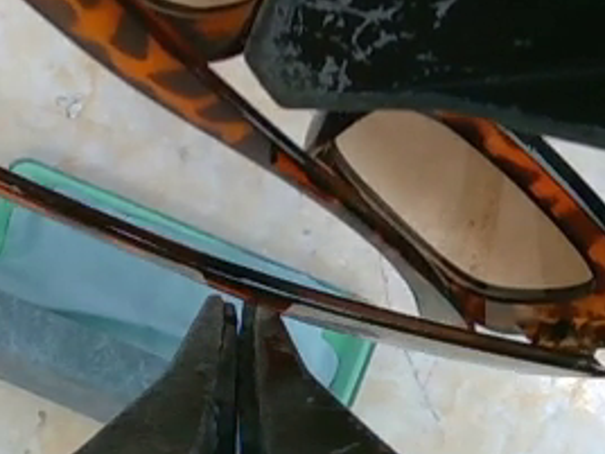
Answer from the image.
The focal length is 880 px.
* **depth to pixel (542, 247) (millimetres):** 146
* **pixel (393, 127) depth estimate (millimetres):** 134
* **pixel (364, 254) z distance from camera (millimetres):** 371
* **pixel (570, 109)–pixel (89, 423) distance (millimetres):** 285
